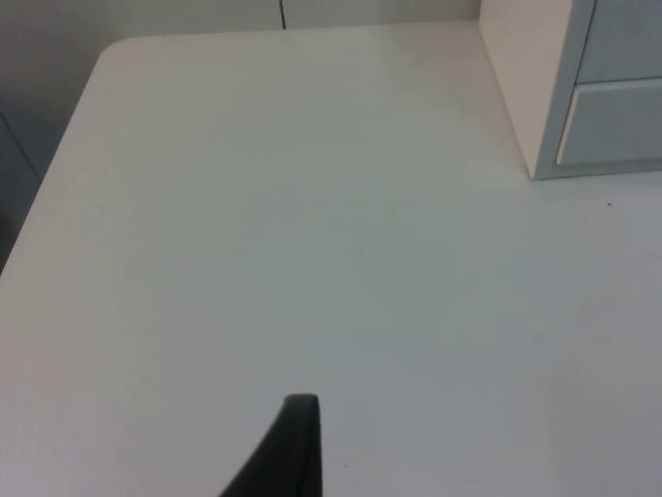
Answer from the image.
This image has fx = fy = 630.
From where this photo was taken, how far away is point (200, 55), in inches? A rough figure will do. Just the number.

28

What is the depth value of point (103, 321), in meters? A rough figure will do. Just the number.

0.49

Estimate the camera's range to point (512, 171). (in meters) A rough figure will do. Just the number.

0.57

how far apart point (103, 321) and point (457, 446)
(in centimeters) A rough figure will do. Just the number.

28

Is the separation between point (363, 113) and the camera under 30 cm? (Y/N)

N

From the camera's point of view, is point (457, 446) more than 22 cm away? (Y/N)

Y

